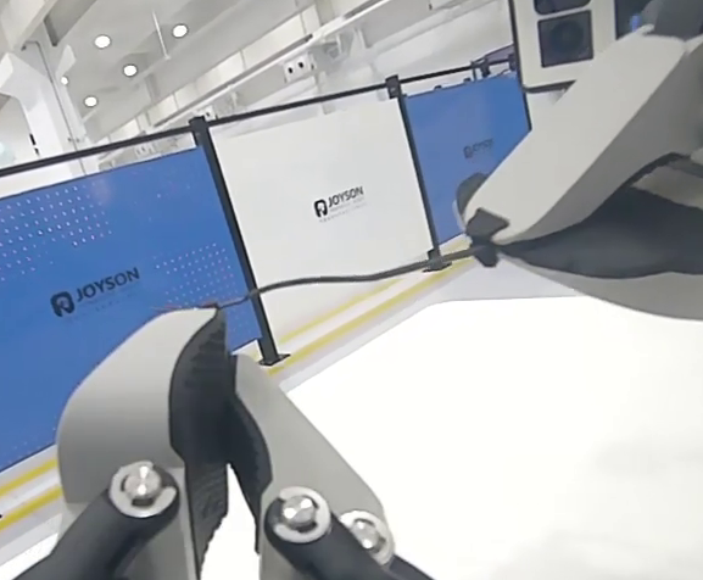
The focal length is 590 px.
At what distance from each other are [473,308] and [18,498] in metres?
1.87

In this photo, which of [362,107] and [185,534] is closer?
[185,534]

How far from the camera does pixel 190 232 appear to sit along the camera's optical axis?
2.48 metres

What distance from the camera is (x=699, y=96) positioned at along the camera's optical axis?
12.6 cm

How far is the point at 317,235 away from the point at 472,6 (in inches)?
148.91

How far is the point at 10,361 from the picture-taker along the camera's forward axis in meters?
1.89

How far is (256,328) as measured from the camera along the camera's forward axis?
2747 millimetres

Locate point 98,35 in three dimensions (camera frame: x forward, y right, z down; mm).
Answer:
(5958, -2622, -2703)

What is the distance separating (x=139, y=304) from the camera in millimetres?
2295

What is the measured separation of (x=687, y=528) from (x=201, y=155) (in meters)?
2.46

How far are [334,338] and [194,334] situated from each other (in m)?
2.78

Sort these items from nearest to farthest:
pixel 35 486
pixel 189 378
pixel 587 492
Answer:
1. pixel 189 378
2. pixel 587 492
3. pixel 35 486

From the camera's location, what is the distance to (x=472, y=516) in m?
0.38

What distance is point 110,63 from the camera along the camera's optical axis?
20.553 ft

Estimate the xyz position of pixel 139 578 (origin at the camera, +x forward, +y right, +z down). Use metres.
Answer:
(0.075, -0.029, 0.041)

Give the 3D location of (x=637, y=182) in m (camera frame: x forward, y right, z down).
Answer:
(0.142, 0.060, -0.022)

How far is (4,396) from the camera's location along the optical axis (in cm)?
187.0

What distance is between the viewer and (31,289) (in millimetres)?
1971

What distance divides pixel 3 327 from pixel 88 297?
351 mm

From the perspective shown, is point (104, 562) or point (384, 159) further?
point (384, 159)

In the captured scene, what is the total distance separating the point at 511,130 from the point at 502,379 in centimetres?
378.9

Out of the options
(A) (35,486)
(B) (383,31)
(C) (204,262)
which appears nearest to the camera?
(A) (35,486)
